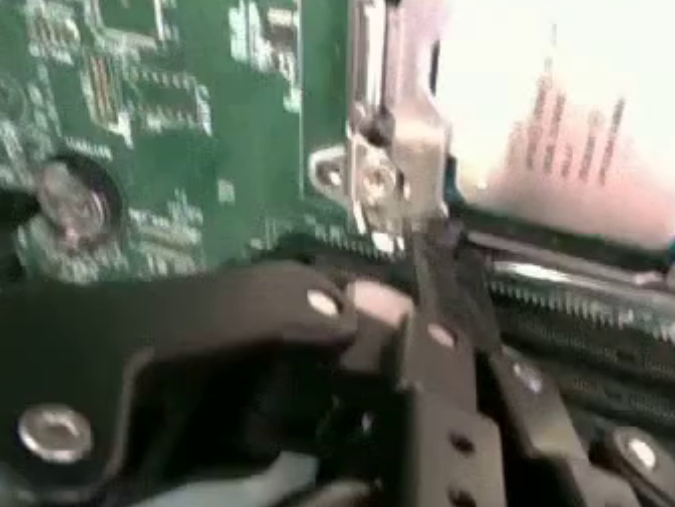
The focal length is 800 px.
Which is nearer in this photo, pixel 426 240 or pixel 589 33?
pixel 589 33

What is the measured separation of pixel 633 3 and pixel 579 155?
0.02 m

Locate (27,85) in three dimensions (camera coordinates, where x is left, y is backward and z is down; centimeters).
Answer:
(6.9, -18.4, -3.7)

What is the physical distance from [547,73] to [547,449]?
56 millimetres

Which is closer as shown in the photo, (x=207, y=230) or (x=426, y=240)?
(x=426, y=240)

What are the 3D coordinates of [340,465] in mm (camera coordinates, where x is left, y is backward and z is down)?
(0, -106, 29)

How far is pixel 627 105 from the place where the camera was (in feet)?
0.39

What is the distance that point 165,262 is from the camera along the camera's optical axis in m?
0.19

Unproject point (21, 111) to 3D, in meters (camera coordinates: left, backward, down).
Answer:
(0.072, -0.189, -0.032)

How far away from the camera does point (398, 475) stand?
0.08 metres

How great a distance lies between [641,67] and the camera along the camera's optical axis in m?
0.11

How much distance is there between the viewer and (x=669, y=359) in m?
0.14

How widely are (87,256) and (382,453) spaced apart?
0.13 m

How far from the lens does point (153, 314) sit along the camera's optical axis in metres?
0.09

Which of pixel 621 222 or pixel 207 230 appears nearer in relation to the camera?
pixel 621 222

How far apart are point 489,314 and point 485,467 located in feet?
0.18

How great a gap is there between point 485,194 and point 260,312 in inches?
1.98

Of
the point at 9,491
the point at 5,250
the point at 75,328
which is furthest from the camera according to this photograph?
the point at 5,250

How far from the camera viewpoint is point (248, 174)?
0.17 metres

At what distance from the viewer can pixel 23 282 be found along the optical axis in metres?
0.22

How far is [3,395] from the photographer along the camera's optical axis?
0.238 ft

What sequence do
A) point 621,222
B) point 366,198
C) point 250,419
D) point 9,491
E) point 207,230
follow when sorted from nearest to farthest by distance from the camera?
point 9,491
point 250,419
point 621,222
point 366,198
point 207,230

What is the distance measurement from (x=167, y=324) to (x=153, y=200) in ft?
0.32
